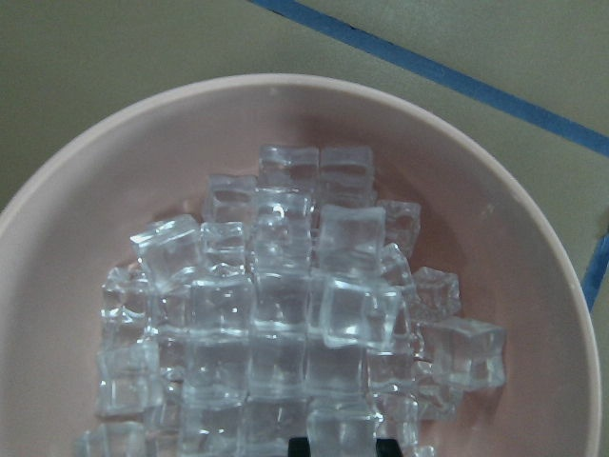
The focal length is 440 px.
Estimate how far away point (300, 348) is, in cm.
17.3
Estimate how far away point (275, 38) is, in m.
0.234
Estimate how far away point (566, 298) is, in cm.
13.9
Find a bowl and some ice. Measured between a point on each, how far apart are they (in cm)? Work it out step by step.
Bowl: pixel (136, 170), depth ≈ 16.1 cm
Ice: pixel (352, 233), depth ≈ 17.1 cm
Offset across the image ≈ 8.4 cm
Depth offset = 17.1 - 16.1 = 1.0 cm
Total distance = √(offset across the image² + depth offset²) = √(8.4² + 1.0²) = 8.5 cm
